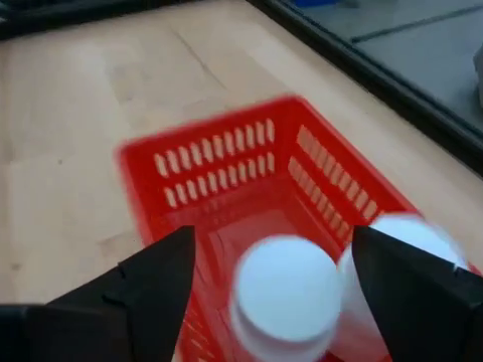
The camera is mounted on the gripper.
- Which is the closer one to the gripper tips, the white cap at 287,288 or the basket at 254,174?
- The white cap
